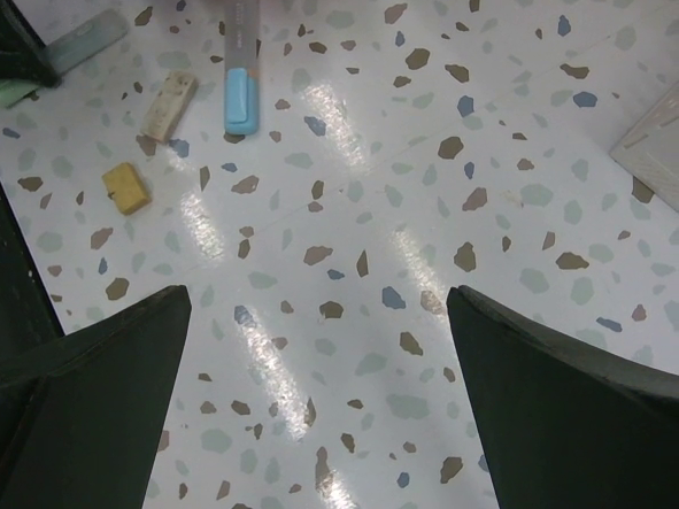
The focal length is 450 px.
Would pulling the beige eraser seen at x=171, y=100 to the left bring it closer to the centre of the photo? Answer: no
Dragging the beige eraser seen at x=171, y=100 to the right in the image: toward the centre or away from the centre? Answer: toward the centre
